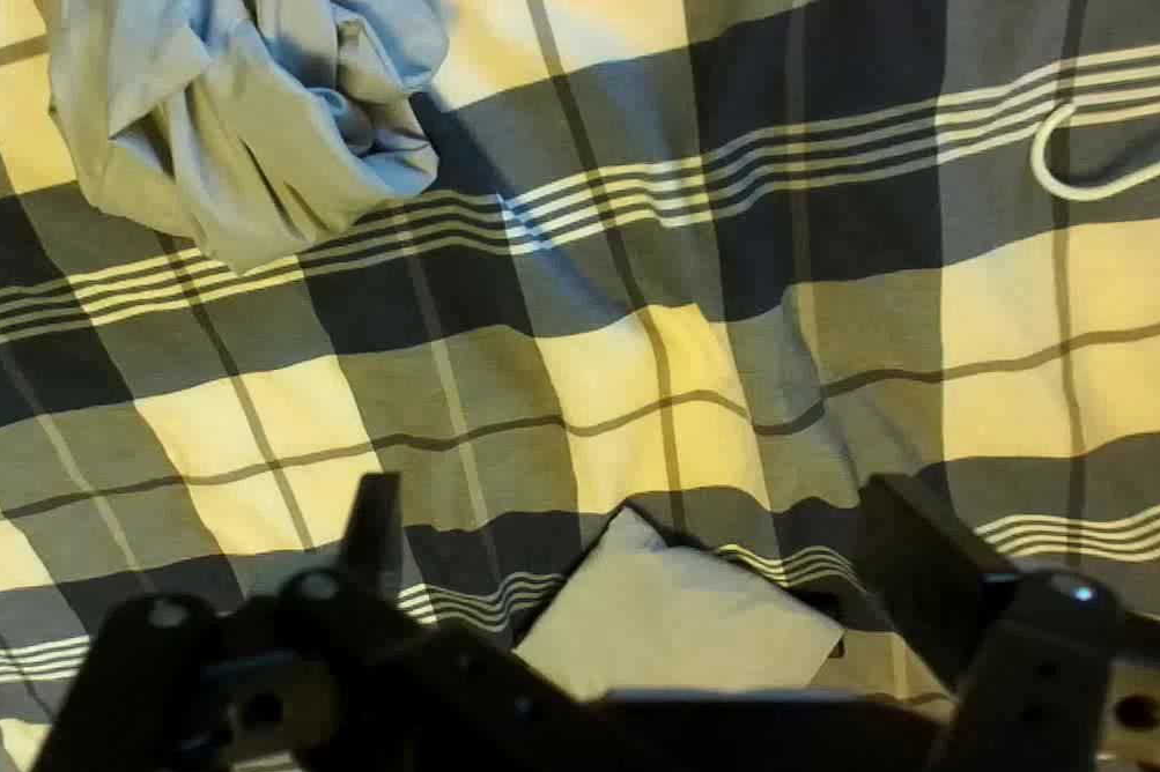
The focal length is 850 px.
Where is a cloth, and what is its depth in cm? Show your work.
Pixel: (235, 117)
Endpoints: (64, 135), (423, 135)
Size in pixels = 423 − 64 = 359 px
Actual size ≈ 19.5 cm
Distance from the camera = focal length × actual size ÷ size in pixels = 850 × 19.5 ÷ 359 = 46.2 cm
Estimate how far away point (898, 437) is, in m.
0.579
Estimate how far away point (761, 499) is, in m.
0.612
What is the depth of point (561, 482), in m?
0.627
